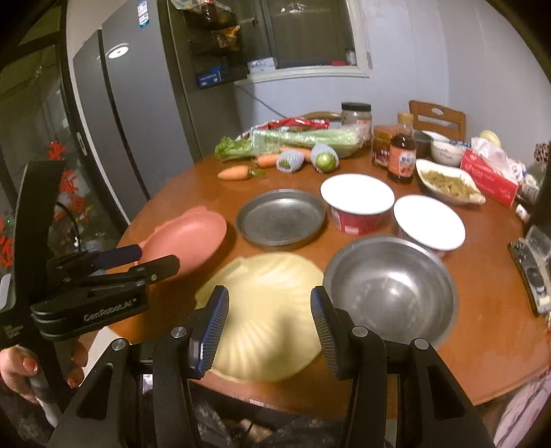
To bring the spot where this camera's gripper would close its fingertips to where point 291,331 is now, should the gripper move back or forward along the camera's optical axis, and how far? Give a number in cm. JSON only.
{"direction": "forward", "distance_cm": 6.5}

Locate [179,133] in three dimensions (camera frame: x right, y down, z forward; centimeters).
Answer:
(-44.0, -48.9, 85.9)

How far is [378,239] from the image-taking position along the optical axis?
0.221 metres

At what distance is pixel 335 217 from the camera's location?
0.964 ft

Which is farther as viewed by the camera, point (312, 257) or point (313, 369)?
point (312, 257)

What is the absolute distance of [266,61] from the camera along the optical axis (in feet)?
3.484

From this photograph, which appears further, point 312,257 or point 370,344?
point 312,257

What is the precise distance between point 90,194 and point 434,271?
2011 mm

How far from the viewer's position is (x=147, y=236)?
0.370 meters

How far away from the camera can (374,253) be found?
223 mm

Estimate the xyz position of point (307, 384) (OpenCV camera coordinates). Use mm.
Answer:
(33, 135, 157)

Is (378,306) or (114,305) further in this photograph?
(378,306)

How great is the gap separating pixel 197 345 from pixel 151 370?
24 mm

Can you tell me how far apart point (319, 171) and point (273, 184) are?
0.109m

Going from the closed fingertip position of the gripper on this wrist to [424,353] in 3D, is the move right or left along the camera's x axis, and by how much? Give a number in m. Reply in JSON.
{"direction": "right", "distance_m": 0.056}

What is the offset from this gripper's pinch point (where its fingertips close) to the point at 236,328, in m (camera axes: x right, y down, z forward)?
(-0.038, 0.059, 0.074)

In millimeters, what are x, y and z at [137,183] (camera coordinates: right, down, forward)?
(-881, -345, 1167)

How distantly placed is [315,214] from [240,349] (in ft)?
0.761

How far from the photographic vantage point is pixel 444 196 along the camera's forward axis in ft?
0.985

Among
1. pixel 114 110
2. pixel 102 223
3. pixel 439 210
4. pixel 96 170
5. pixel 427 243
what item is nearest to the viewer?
pixel 427 243

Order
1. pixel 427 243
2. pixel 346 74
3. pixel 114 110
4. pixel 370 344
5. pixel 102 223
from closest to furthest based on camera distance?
1. pixel 370 344
2. pixel 427 243
3. pixel 114 110
4. pixel 346 74
5. pixel 102 223

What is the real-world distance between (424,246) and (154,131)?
1168 mm

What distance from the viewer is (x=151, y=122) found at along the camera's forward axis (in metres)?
0.840

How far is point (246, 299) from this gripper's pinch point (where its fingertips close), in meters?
0.112

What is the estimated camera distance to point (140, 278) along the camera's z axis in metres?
0.131

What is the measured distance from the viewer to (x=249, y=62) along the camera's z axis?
42.54 inches

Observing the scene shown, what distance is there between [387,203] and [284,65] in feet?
4.503
